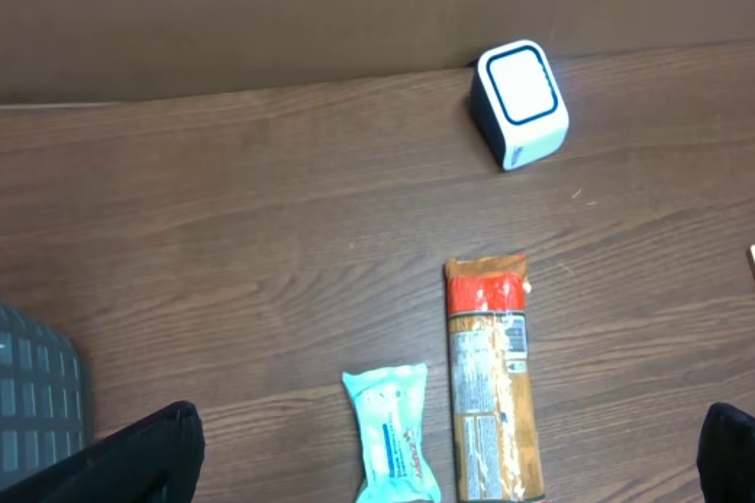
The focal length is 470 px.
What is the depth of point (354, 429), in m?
0.47
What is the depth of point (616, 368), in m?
0.53
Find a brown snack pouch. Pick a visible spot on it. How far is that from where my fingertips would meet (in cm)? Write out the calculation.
Where the fingertips would meet: at (439, 428), depth ≈ 9.5 cm
Brown snack pouch: at (502, 486), depth ≈ 43.6 cm
Ahead = object depth − fingertip depth = 43.6 − 9.5 = 34.1 cm
Right of the fingertips ≈ 5.5 cm
Down from the fingertips ≈ 17.5 cm
Distance = √(ahead² + right² + down²) = √(34.1² + 5.5² + 17.5²) = 38.7 cm
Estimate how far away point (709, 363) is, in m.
0.54
